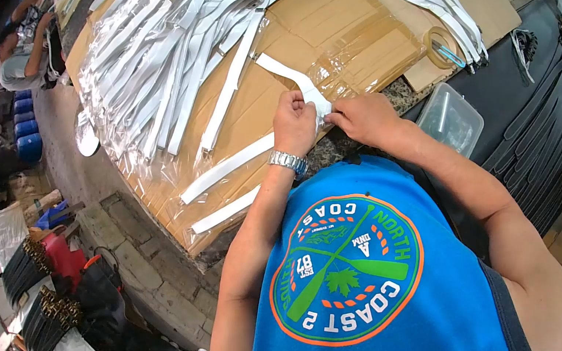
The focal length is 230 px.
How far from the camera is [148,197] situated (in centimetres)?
54.5

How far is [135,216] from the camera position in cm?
145.1

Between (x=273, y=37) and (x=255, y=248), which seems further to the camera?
(x=273, y=37)

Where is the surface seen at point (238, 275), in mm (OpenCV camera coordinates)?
(-64, 143, 303)

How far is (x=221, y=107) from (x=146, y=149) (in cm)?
21.8

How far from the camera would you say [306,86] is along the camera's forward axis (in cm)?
37.6

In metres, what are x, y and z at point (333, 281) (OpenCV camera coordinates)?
(0.051, 0.104, 0.201)

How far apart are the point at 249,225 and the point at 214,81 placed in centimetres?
32.0

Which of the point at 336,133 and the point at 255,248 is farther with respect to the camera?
the point at 336,133

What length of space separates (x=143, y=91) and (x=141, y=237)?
133.4cm

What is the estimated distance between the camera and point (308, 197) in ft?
1.10

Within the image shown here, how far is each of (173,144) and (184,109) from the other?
8.4 cm

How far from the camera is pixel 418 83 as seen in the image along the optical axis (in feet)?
1.28

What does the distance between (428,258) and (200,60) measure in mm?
521

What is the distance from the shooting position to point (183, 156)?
506 mm

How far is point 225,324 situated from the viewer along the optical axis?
0.817 feet

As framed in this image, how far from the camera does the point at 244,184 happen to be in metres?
0.49

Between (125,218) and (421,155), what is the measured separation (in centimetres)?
174.2

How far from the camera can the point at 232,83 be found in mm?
441

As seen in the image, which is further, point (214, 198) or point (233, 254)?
point (214, 198)

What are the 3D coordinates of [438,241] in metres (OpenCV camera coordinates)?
(0.156, 0.063, 0.178)
